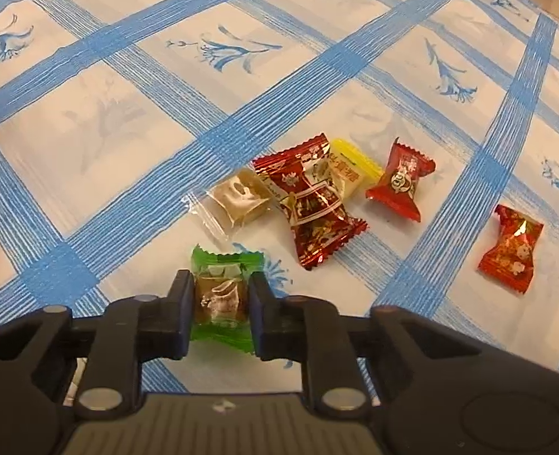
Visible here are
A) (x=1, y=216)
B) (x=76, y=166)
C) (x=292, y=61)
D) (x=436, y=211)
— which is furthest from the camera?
(x=292, y=61)

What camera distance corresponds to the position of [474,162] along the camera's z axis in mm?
243

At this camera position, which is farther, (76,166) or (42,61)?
(42,61)

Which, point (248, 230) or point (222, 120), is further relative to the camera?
point (222, 120)

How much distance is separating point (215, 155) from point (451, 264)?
0.444ft

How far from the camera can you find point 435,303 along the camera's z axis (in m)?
0.193

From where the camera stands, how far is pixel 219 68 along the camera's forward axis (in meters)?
0.240

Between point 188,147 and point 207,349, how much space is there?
0.103 meters

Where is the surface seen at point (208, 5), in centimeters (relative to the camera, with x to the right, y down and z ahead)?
(-5.0, -16.2, 27.2)

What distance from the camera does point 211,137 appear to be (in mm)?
214

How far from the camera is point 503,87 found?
0.291 m

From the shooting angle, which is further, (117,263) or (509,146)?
(509,146)

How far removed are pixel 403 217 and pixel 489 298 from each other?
0.215ft

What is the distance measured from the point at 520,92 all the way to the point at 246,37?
0.231 meters

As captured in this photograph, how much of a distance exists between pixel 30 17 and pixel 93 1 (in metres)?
0.051

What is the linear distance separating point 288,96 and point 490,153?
14.1cm

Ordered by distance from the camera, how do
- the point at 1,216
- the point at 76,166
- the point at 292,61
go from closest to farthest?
1. the point at 1,216
2. the point at 76,166
3. the point at 292,61

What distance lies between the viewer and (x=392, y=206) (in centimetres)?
20.2

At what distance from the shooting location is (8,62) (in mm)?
215

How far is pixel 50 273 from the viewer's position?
0.537 feet

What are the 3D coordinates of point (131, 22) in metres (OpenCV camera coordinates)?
(-0.100, -0.141, 0.249)

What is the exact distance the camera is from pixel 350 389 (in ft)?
0.223

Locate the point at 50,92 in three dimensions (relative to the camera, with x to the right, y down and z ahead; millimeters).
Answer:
(-135, -78, 209)
